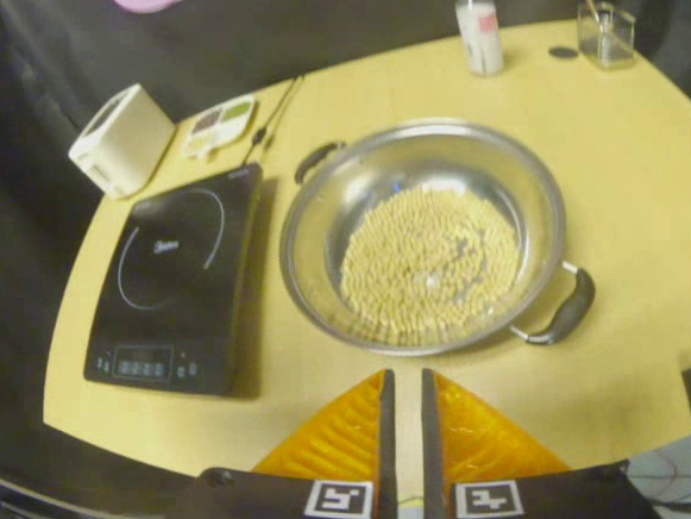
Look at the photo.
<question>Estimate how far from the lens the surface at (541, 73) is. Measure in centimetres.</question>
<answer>Roughly 47.5 cm.</answer>
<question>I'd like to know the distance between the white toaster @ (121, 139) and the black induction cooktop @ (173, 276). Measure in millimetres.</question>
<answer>Roughly 414 mm.</answer>
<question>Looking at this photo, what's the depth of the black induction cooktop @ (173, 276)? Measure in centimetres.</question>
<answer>Roughly 43.1 cm.</answer>
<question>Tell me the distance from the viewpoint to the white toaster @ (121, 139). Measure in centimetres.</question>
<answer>Roughly 62.4 cm.</answer>
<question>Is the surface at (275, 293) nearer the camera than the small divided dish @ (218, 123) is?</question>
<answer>Yes.</answer>
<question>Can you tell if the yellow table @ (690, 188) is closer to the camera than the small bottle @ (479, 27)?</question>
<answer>Yes.</answer>
